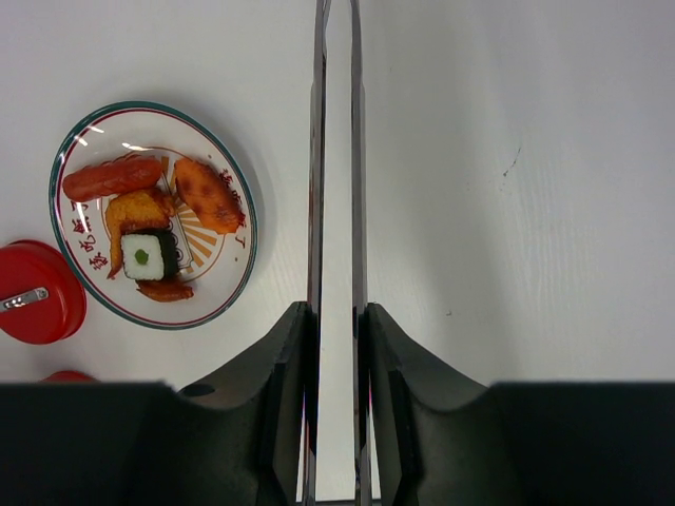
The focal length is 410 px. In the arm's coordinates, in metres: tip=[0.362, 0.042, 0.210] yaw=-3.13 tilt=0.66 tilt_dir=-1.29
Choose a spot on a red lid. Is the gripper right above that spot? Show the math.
Red lid: at (32, 264)
Where the gripper would land: (389, 225)
Offset right in the image: about -0.338 m
Offset up in the image: about -0.041 m
Image right, in the arm's axes = (cos(yaw), sin(yaw)) = (cos(-3.13), sin(-3.13)) = (-1.000, -0.012)
Image up, in the arm's axes = (-sin(yaw), cos(yaw)) = (0.012, -1.000)
Move = offset right * image right + offset up * image up = -0.338 * (-1.000, -0.012) + (-0.041) * (0.012, -1.000) = (0.338, 0.045) m
Target = tip + move = (0.362, 0.042) + (0.338, 0.045) = (0.700, 0.087) m
Length of the move = sqrt(0.338^2 + 0.045^2) = 0.341 m
Lined up (within 0.02 m)? 0.341 >= 0.02, so no
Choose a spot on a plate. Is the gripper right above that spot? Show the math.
Plate: at (214, 263)
Where the gripper would land: (389, 225)
Offset right in the image: about -0.155 m
Offset up in the image: about -0.037 m
Image right, in the arm's axes = (cos(yaw), sin(yaw)) = (cos(-3.13), sin(-3.13)) = (-1.000, -0.012)
Image up, in the arm's axes = (-sin(yaw), cos(yaw)) = (0.012, -1.000)
Move = offset right * image right + offset up * image up = -0.155 * (-1.000, -0.012) + (-0.037) * (0.012, -1.000) = (0.155, 0.039) m
Target = tip + move = (0.362, 0.042) + (0.155, 0.039) = (0.517, 0.081) m
Length of the move = sqrt(0.155^2 + 0.039^2) = 0.160 m
Lined up (within 0.02 m)? 0.160 >= 0.02, so no
